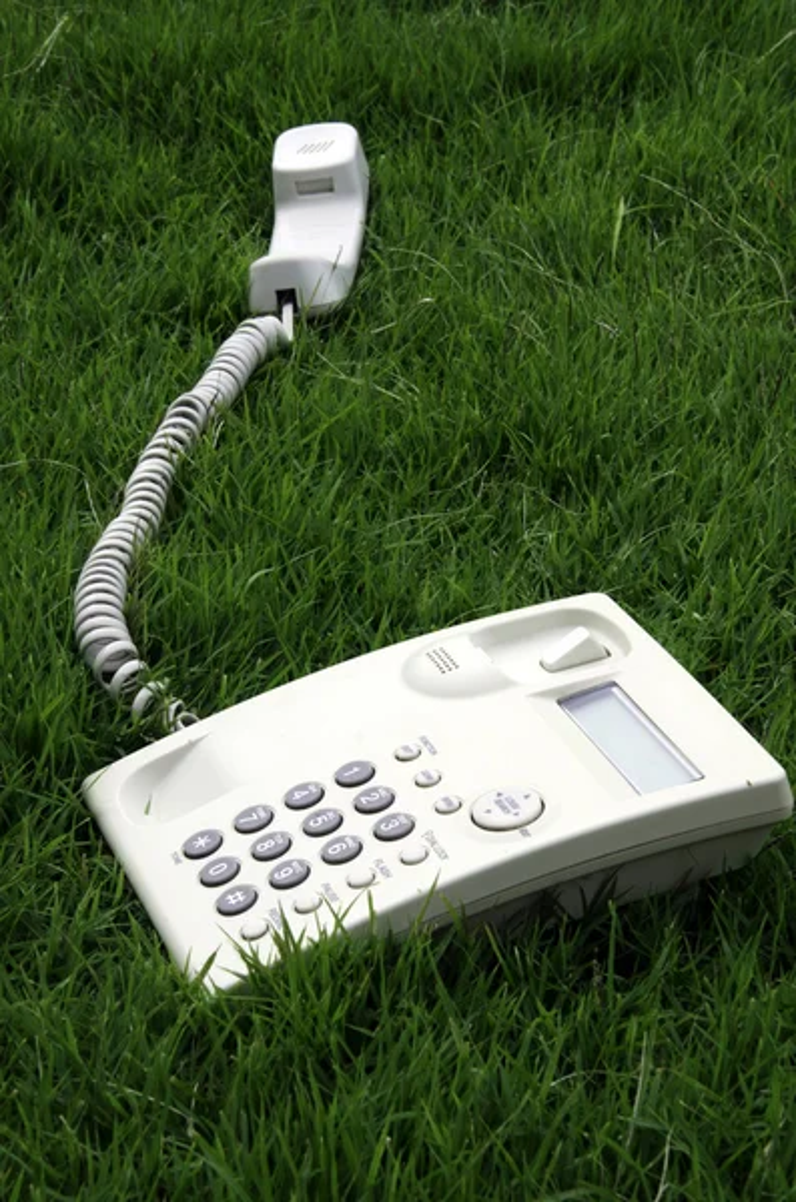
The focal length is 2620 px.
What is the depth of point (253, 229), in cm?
126.9
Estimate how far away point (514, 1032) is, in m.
0.807
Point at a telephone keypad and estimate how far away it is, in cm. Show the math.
Position in the image: (313, 830)
Edge pixels: (203, 884), (440, 778)
Apparent span = sqrt((440 - 203)**2 + (884 - 778)**2) = 260 px
Actual span ~ 8.3 cm
Depth = focal length * actual span / apparent span = 2620 * 8.3 / 260 = 83.6 cm
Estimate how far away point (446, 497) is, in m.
1.050
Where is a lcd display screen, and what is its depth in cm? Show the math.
Position in the image: (630, 740)
Edge pixels: (576, 694), (686, 784)
Apparent span = sqrt((686 - 576)**2 + (784 - 694)**2) = 142 px
Actual span ~ 4.6 cm
Depth = focal length * actual span / apparent span = 2620 * 4.6 / 142 = 84.9 cm
